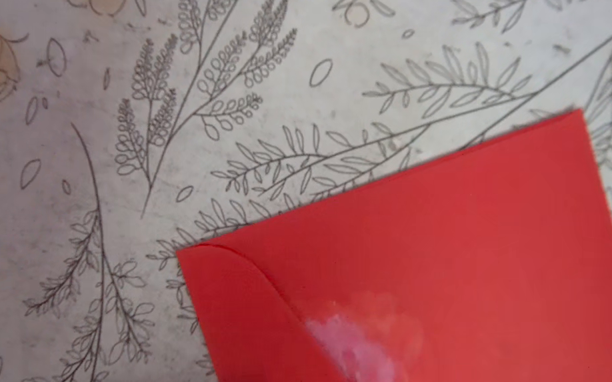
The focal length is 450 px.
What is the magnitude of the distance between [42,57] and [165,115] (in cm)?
3.7

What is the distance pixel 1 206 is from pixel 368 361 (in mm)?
106

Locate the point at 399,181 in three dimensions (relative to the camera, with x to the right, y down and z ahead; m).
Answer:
(0.023, -0.002, 0.114)

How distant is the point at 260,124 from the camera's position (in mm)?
116

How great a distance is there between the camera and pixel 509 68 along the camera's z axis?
11.3cm

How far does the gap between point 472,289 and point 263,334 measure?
55mm

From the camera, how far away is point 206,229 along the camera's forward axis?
0.383ft

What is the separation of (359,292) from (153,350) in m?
0.057

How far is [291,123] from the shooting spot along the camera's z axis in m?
0.115

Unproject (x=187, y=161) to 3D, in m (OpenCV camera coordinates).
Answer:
(-0.031, -0.007, 0.116)

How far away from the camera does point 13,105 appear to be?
0.118 metres

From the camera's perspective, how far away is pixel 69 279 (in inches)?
4.67

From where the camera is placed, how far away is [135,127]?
0.117m

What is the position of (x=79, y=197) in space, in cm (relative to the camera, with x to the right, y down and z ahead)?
(-6.1, 0.2, 11.8)

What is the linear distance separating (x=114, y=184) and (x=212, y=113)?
3.2 centimetres

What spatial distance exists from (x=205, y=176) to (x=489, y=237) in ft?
0.242

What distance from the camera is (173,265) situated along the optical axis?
11.7 centimetres

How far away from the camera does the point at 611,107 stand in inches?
4.40
